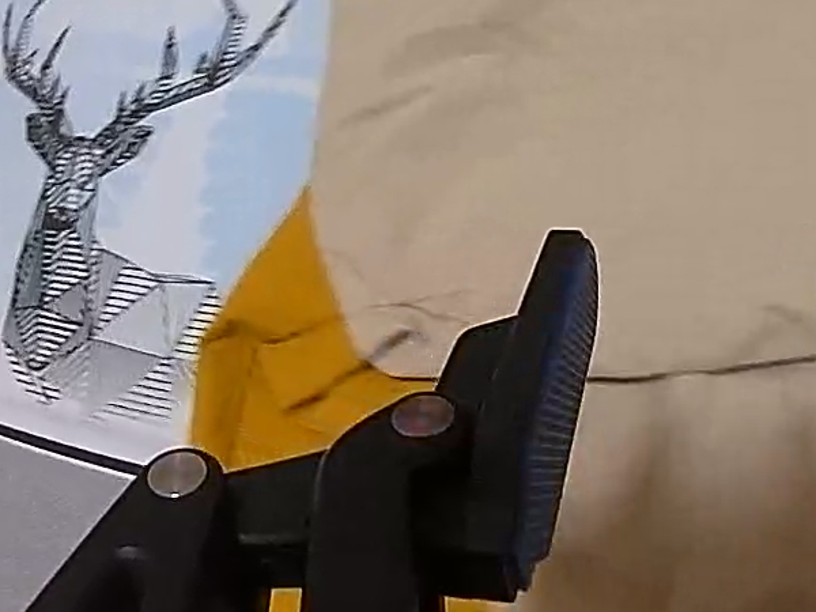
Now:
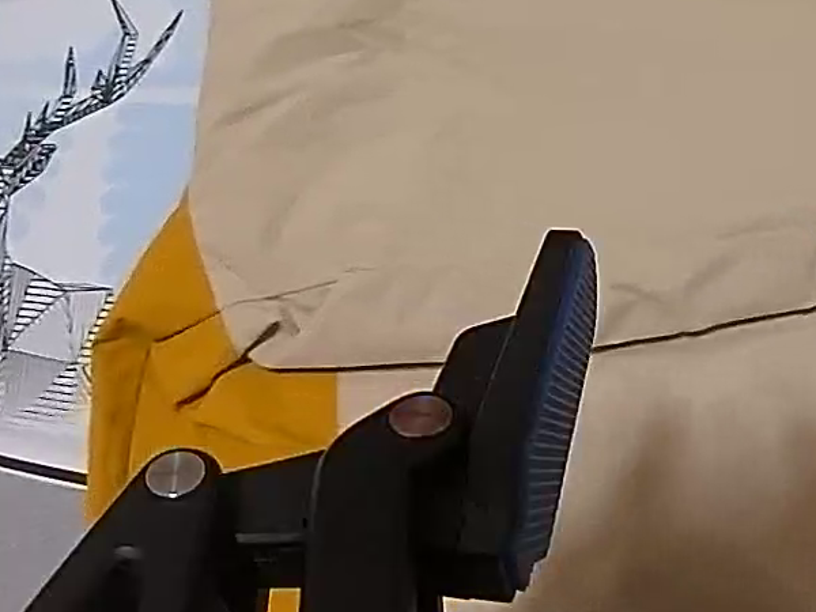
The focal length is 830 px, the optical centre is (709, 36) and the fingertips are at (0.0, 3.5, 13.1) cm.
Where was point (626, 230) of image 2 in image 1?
[769, 251]
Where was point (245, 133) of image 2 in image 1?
[374, 133]
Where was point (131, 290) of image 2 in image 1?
[242, 288]
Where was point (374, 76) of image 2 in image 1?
[512, 81]
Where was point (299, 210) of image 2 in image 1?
[433, 215]
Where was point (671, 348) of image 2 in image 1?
out of view
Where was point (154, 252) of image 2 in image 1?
[269, 250]
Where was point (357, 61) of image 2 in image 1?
[494, 64]
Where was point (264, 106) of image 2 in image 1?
[395, 105]
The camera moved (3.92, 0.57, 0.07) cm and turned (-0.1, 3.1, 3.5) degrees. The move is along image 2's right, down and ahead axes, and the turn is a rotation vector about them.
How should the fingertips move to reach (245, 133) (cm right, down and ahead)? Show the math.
Match in image 1: (374, 133)
Lens distortion: too large to triangulate
Depth ≈ 27.4 cm
Right of the camera ≈ -17.4 cm
Down from the camera ≈ 3.6 cm
Offset = (right, down, depth) − fingertips = (-17.4, 3.6, 27.4) − (0.0, 3.5, 13.1) = (-17.4, 0.1, 14.3) cm
If I closed now, would that point be between the fingertips? no
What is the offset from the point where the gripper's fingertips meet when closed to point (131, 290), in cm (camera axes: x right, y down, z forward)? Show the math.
Match in image 1: (242, 288)
Lens distortion: too large to triangulate
Depth ≈ 23.7 cm
Right of the camera ≈ -21.0 cm
Down from the camera ≈ 9.2 cm
Offset = (right, down, depth) − fingertips = (-21.0, 9.2, 23.7) − (0.0, 3.5, 13.1) = (-21.0, 5.7, 10.6) cm
If I closed now, would that point be between the fingertips? no
